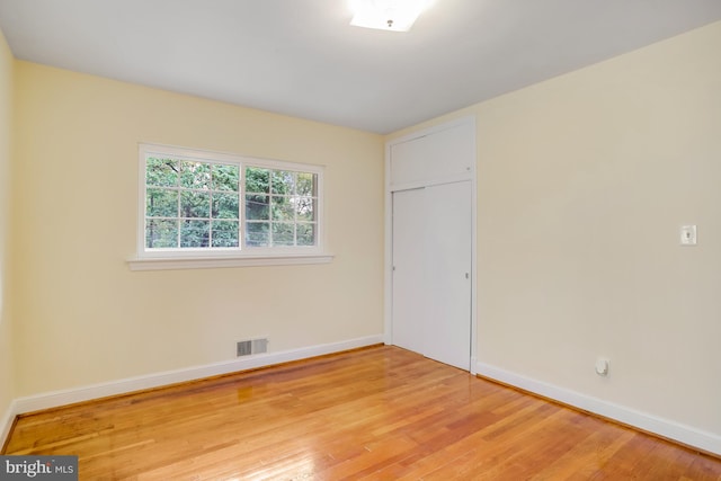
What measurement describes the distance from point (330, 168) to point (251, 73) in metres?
1.46

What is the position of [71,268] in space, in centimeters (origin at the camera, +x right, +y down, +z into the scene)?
(-218, 21, 281)

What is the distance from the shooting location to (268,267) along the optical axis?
12.2 feet

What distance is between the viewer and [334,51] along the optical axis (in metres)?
2.49

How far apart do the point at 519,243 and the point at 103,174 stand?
3432 millimetres

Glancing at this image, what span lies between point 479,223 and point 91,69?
11.1ft

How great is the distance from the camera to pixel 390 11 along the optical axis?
2.00 m

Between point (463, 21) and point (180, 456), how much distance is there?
2.99 m

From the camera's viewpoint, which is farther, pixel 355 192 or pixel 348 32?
pixel 355 192

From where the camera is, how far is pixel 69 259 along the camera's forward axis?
280 cm

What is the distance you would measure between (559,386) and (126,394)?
341cm

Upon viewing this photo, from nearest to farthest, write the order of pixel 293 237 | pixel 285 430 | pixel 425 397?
pixel 285 430, pixel 425 397, pixel 293 237

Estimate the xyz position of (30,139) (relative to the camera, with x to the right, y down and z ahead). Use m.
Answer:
(-2.37, -0.73, 2.68)

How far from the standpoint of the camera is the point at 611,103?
2635mm

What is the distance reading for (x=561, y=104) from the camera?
290cm

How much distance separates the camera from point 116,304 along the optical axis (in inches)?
117

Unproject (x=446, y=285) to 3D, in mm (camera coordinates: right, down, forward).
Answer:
(885, 463, 3836)

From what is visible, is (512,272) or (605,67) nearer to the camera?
(605,67)

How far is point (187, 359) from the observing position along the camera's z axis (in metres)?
3.29

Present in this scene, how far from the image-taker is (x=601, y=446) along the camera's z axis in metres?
2.28

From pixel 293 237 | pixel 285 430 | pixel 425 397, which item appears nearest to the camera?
pixel 285 430

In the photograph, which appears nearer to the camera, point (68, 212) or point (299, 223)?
point (68, 212)

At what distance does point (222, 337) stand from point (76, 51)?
2.45 m
